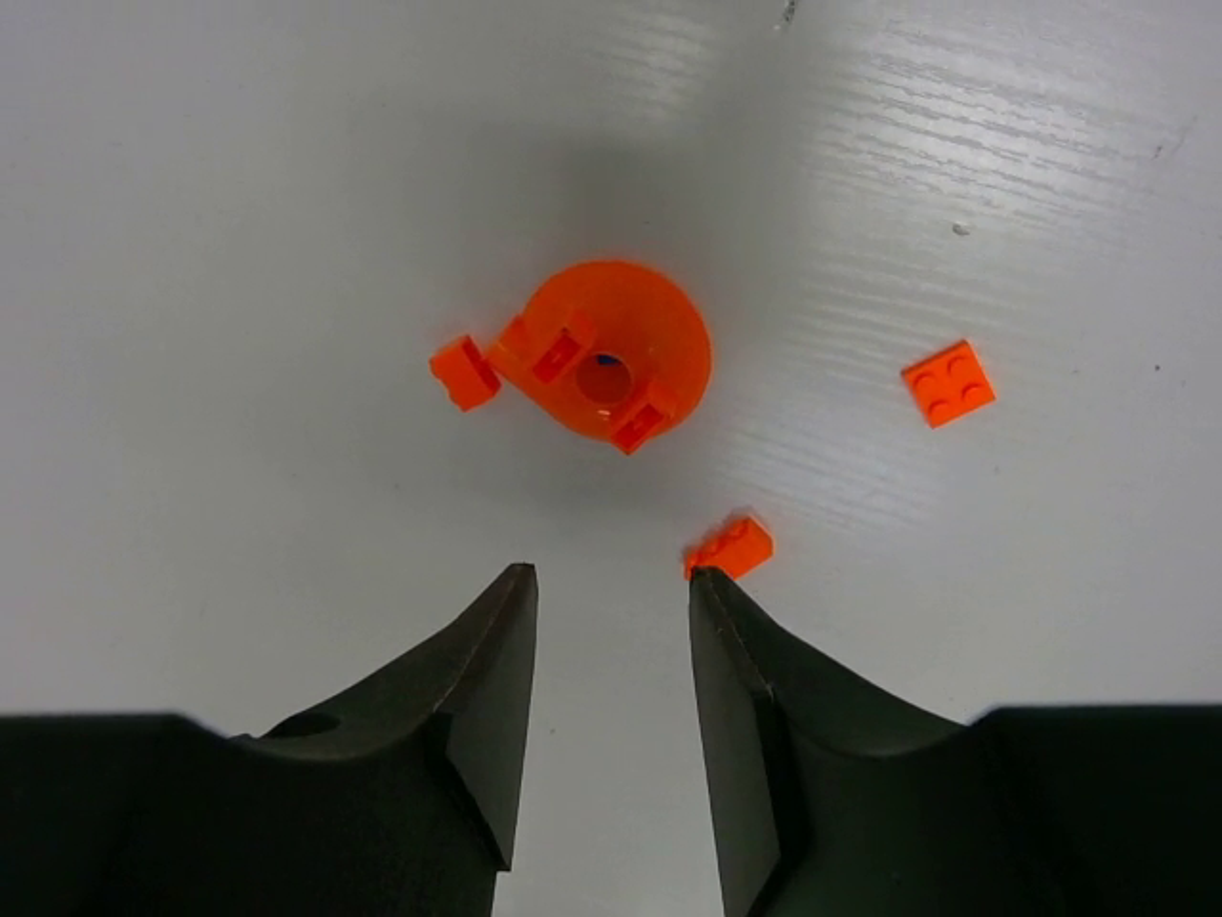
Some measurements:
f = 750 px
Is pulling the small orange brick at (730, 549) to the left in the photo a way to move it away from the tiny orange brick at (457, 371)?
no
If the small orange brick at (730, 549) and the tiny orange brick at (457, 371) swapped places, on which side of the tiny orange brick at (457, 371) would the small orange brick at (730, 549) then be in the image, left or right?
left
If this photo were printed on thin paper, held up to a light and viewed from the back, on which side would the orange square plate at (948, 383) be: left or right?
left
